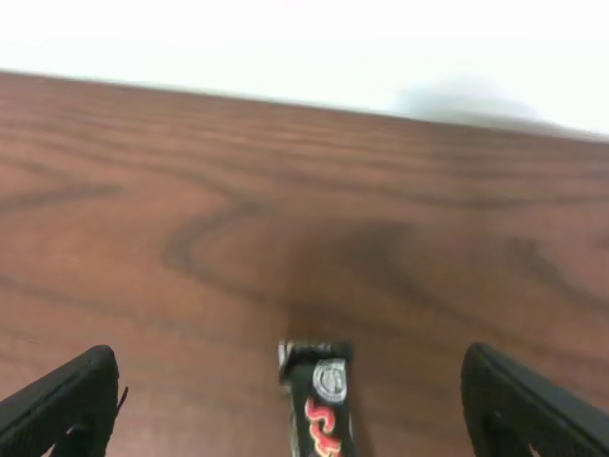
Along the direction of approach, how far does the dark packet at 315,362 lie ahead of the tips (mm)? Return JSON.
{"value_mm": 55}
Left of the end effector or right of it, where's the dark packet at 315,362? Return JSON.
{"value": "right"}
